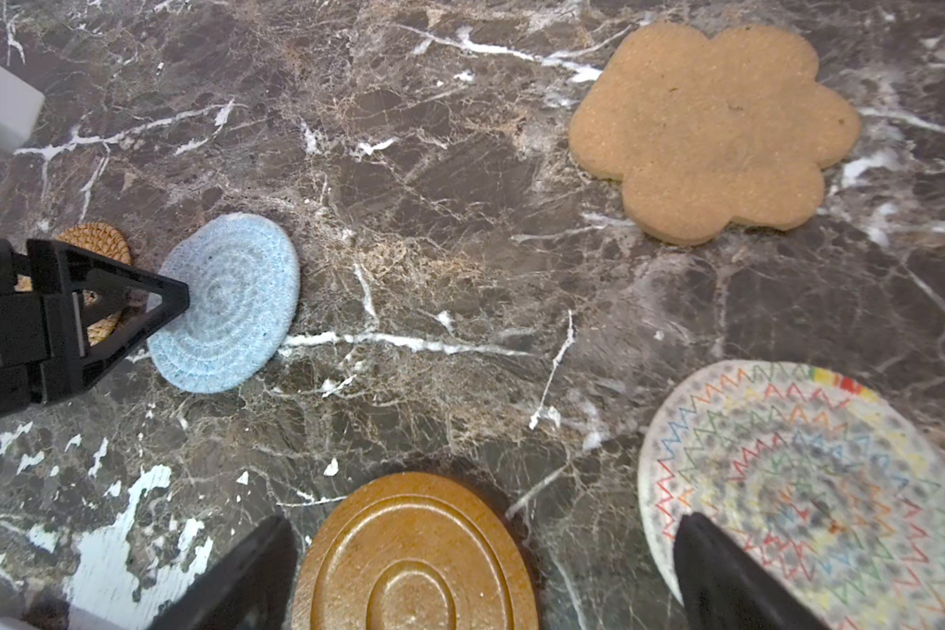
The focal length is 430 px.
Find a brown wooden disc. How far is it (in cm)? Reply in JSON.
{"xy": [415, 596], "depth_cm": 18.5}
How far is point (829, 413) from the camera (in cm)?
16.3
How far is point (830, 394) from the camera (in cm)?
16.5
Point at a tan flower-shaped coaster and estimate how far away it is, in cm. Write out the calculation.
Location: (713, 123)
Opposite edges: (610, 59), (821, 200)
Size in the image = sqrt((821 - 610)^2 + (200 - 59)^2) = 254 px
Real size: about 12.1 cm
Depth = focal length * real size / size in the image = 430 * 12.1 / 254 = 20.5 cm
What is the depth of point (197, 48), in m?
0.341
